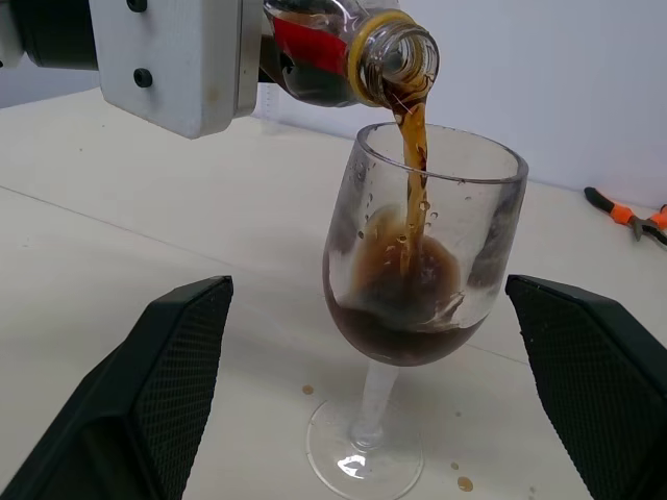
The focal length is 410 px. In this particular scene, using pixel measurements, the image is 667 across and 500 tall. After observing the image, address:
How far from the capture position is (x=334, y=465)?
226 millimetres

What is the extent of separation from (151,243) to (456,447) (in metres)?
0.305

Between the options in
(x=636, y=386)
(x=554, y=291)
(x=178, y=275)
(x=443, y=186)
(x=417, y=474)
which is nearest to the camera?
(x=636, y=386)

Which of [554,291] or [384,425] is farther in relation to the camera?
[384,425]

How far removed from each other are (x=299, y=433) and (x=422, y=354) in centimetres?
11.9

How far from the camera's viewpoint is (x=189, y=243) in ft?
1.285

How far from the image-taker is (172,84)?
0.110 m

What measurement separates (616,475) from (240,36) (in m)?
0.127

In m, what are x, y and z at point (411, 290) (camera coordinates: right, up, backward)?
(0.031, -0.015, -0.147)

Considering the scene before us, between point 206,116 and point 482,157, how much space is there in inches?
4.36

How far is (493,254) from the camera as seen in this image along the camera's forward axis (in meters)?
0.147

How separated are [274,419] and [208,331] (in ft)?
0.598

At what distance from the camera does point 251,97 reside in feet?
0.440

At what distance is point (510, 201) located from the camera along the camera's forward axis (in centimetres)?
13.8

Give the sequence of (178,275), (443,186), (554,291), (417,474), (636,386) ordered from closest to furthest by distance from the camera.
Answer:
(636,386)
(554,291)
(443,186)
(417,474)
(178,275)

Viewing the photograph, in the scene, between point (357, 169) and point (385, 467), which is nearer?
point (357, 169)

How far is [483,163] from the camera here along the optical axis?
0.168 m

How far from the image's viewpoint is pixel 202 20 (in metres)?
0.097

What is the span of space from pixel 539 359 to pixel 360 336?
3.23 inches

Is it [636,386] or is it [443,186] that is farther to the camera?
[443,186]

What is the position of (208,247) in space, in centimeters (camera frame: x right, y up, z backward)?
(-10.8, 0.0, -39.0)

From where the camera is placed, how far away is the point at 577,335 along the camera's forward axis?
0.245 ft

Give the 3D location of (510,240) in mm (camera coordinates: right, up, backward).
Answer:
(70, 3, -152)
